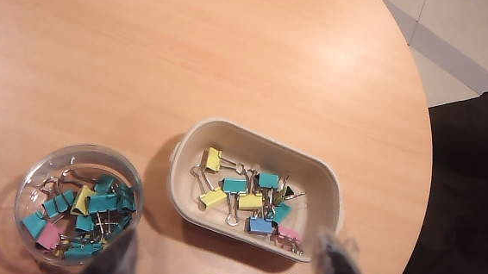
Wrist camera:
How should I move, left or right, to get my gripper in line with the yellow clip seen at (79,208)?
(A) right
(B) left
=> (B)
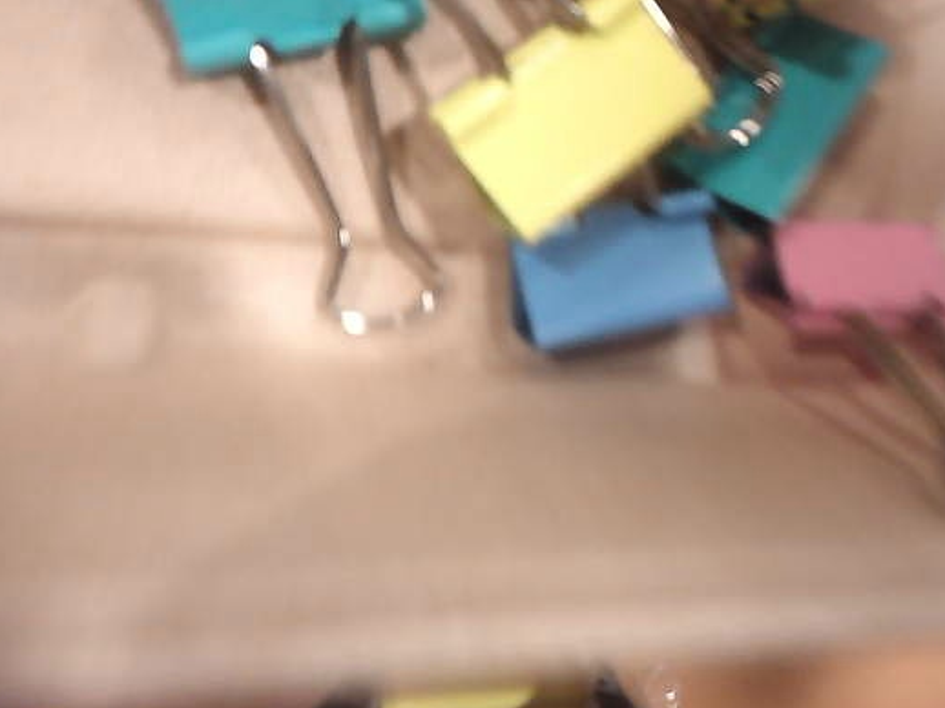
How should I move, left or right, to get my gripper in line with the yellow clip seen at (591,101)?
(A) right
(B) left
=> (A)
